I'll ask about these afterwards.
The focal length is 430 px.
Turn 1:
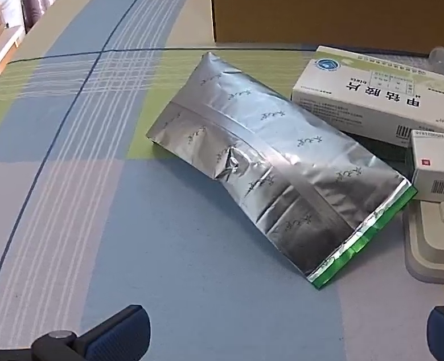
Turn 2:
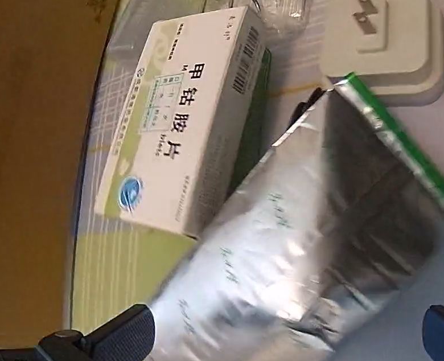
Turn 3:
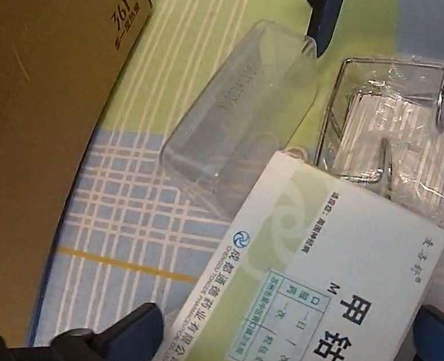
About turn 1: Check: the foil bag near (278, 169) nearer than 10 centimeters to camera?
no
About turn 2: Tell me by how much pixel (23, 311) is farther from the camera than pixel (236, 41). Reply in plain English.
Approximately 7.1 centimeters.
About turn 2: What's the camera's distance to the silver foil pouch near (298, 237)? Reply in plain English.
Looks like 16.2 centimeters.
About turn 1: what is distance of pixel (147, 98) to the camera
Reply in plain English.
Pixel (147, 98) sits about 37.8 centimeters away.
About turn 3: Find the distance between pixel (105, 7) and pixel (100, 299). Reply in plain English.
Approximately 16.1 centimeters.
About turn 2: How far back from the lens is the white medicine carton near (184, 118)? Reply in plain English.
20.7 centimeters.
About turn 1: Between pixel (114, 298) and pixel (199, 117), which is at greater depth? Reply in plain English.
The more distant is pixel (199, 117).
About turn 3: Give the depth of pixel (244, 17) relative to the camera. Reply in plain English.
The camera is 26.0 centimeters from pixel (244, 17).
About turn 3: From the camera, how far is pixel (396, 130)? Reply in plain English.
It's about 20.0 centimeters away.
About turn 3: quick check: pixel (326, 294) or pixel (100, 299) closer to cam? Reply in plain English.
Going with pixel (326, 294).
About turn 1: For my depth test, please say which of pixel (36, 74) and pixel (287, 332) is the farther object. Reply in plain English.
Pixel (36, 74), by depth.
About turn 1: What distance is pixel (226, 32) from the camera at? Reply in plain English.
Close to 42.6 centimeters.
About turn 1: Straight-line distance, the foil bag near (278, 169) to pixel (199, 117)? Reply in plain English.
It comes to 7.0 centimeters.
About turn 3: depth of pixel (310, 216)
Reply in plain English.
Pixel (310, 216) sits about 14.1 centimeters away.
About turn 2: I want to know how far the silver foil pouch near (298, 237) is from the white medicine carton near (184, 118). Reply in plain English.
Looks like 8.4 centimeters.
